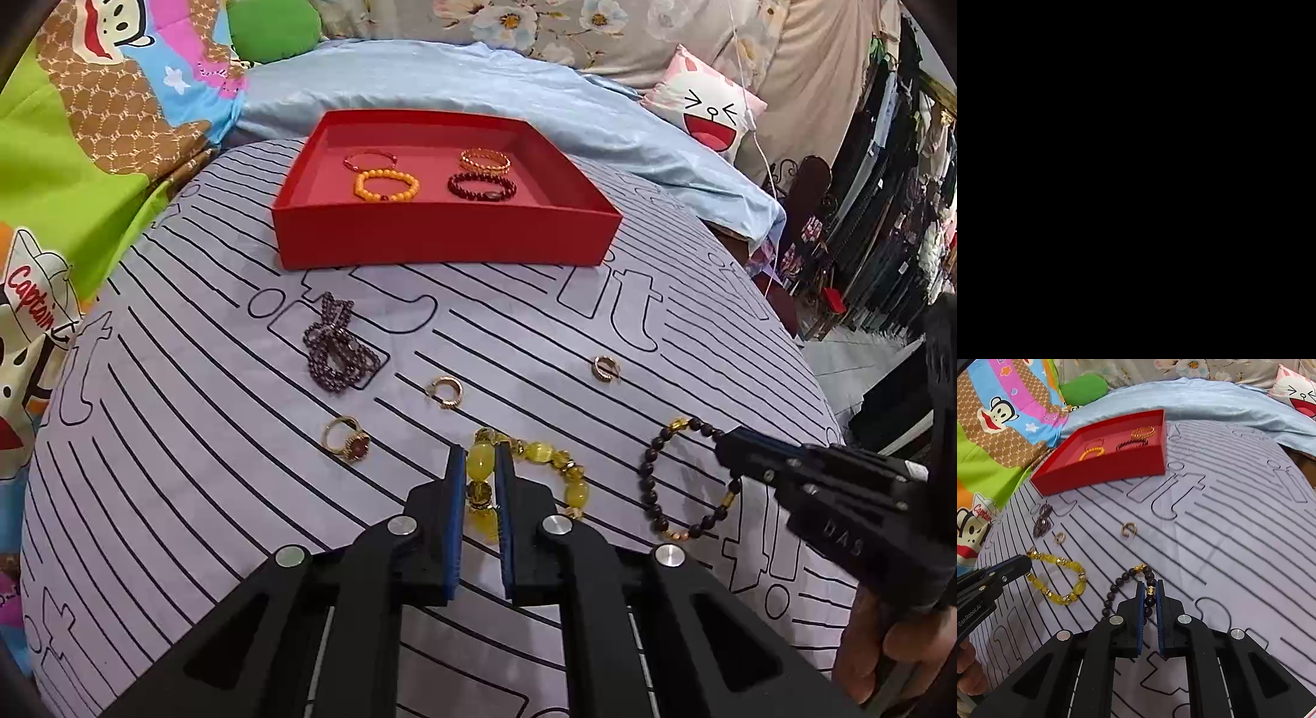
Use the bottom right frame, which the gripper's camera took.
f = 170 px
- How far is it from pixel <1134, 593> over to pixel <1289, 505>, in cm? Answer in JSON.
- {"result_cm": 22.1}
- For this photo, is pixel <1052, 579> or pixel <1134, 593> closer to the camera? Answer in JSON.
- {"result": "pixel <1134, 593>"}
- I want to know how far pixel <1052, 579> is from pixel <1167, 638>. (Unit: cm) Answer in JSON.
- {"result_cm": 16.6}
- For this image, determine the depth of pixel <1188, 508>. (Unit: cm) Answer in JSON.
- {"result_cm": 18.9}
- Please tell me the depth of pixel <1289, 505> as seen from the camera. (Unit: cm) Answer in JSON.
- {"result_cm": 15.1}
